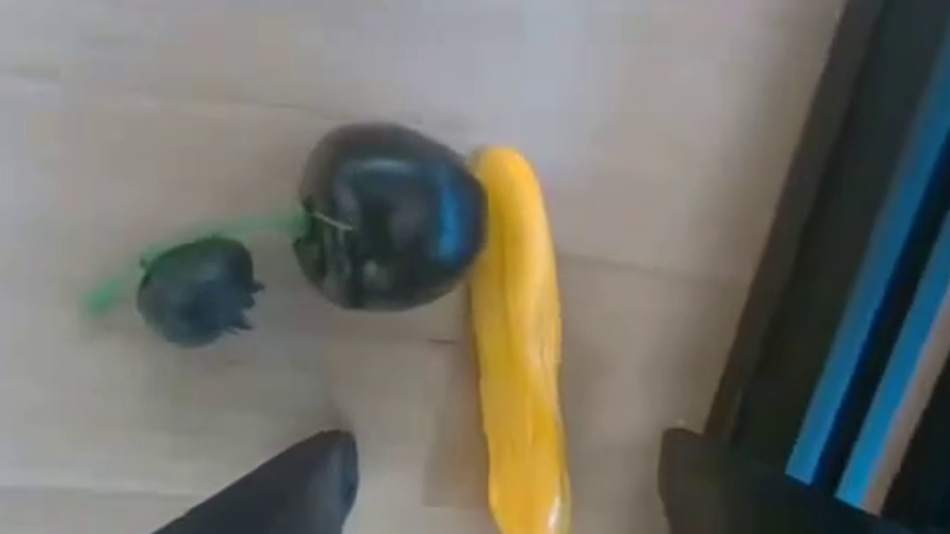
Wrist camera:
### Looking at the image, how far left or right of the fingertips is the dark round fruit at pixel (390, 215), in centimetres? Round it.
To line the gripper up with the dark round fruit at pixel (390, 215), it needs to move 2 cm to the left.

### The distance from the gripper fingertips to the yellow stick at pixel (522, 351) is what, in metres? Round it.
Measured at the fingertips, my distance to the yellow stick at pixel (522, 351) is 0.02 m.

